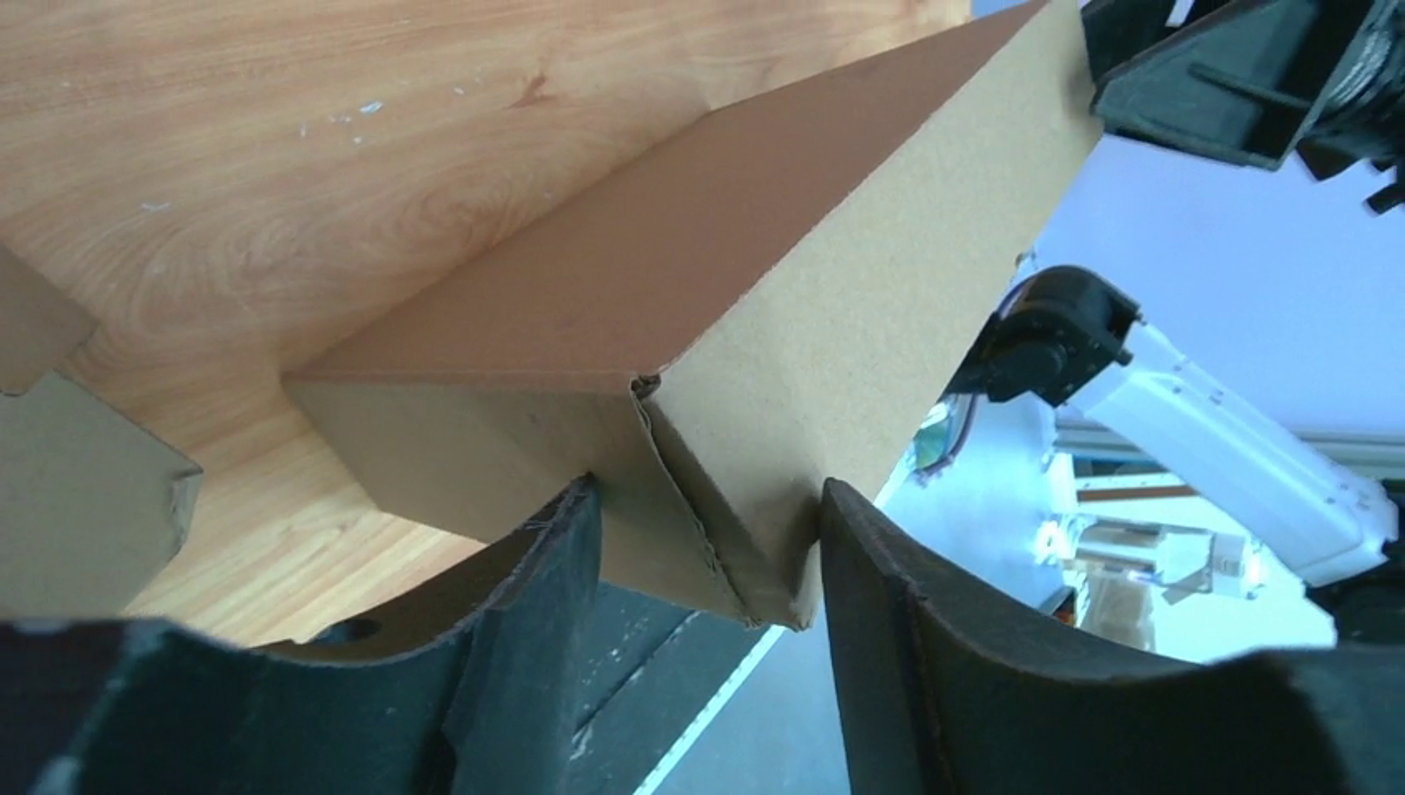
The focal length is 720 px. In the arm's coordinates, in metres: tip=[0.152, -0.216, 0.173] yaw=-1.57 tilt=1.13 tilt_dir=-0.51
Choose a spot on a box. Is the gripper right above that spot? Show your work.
Box: pixel (100, 487)
Where the gripper would land: (708, 488)
Gap right in the picture ≈ -0.084 m
Gap up in the picture ≈ -0.005 m
Picture right, in the arm's axes = (cos(yaw), sin(yaw)) = (cos(-1.57), sin(-1.57)) = (0.001, -1.000)
Picture up, in the arm's axes = (-sin(yaw), cos(yaw)) = (1.000, 0.001)
Move = gap right × picture right + gap up × picture up = -0.084 × (0.001, -1.000) + (-0.005) × (1.000, 0.001) = (-0.005, 0.084) m
Goal = tip + move = (0.152, -0.216) + (-0.005, 0.084) = (0.147, -0.132) m
Distance to move = √((-0.005)² + 0.084²) = 0.084 m
Lined up (within 0.02 m)? 0.084 ≥ 0.02, so no
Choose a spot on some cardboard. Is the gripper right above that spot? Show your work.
Cardboard: pixel (700, 343)
Where the gripper would land: (708, 488)
Gap right in the picture ≈ -0.018 m
Gap up in the picture ≈ 0.028 m
Picture right, in the arm's axes = (cos(yaw), sin(yaw)) = (cos(-1.57), sin(-1.57)) = (0.001, -1.000)
Picture up, in the arm's axes = (-sin(yaw), cos(yaw)) = (1.000, 0.001)
Move = gap right × picture right + gap up × picture up = -0.018 × (0.001, -1.000) + 0.028 × (1.000, 0.001) = (0.028, 0.018) m
Goal = tip + move = (0.152, -0.216) + (0.028, 0.018) = (0.180, -0.198) m
Distance to move = √(0.028² + 0.018²) = 0.033 m
Lined up (within 0.02 m)? 0.033 ≥ 0.02, so no
